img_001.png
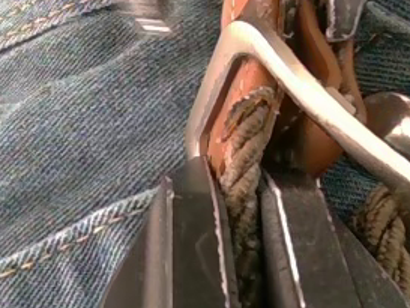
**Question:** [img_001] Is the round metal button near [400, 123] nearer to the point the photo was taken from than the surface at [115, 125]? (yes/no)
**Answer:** Yes

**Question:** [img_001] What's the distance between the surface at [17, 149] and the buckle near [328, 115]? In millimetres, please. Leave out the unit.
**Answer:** 74

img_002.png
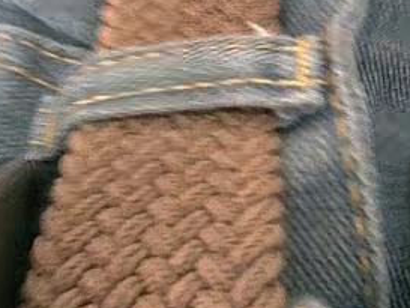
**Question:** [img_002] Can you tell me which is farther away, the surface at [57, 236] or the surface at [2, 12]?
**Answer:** surface at [2, 12]

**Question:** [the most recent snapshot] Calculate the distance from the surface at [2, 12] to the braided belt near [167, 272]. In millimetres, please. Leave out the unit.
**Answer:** 66

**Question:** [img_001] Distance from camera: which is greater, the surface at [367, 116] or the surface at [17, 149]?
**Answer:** surface at [17, 149]

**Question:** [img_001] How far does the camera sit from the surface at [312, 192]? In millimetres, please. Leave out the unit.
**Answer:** 77

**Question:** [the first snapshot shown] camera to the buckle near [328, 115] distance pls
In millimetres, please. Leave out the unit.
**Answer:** 76

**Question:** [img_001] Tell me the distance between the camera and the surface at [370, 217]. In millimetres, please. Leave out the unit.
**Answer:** 81

